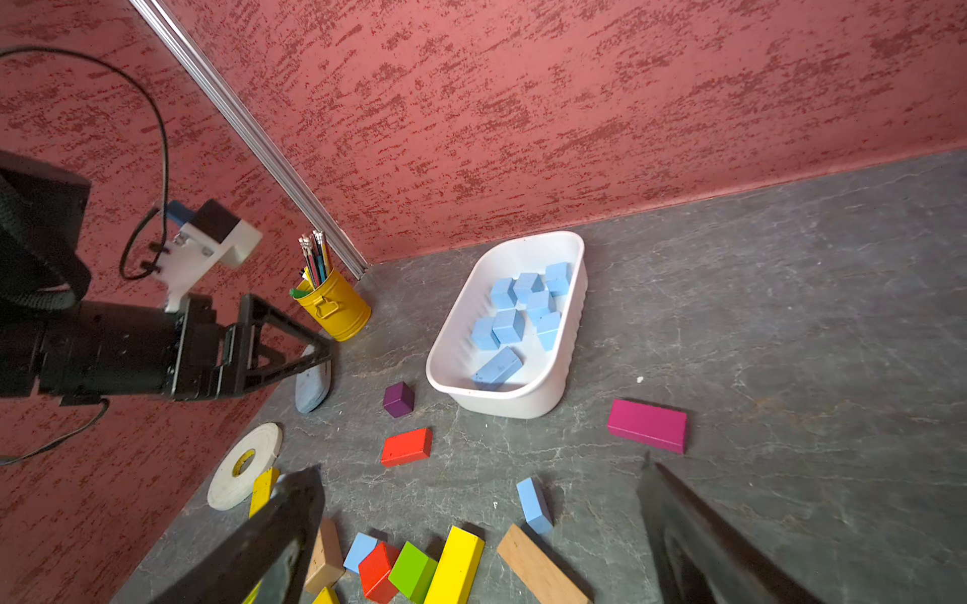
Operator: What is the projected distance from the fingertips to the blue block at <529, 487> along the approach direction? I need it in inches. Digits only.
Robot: 5.1
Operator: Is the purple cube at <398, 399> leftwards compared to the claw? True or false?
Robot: true
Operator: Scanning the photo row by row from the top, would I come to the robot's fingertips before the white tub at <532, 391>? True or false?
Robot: false
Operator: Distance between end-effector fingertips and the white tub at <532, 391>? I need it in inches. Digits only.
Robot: 9.2
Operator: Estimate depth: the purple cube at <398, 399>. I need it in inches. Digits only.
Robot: 17.5
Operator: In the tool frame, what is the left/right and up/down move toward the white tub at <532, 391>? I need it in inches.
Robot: right: 2.0 and down: 5.1
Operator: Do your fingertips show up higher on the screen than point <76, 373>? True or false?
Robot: false
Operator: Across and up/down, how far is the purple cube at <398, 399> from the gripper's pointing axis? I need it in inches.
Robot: left: 4.2 and down: 8.8
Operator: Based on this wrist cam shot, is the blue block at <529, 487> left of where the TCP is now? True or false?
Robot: false
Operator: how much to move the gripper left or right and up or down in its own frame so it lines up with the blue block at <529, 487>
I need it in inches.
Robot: right: 1.7 and down: 7.0
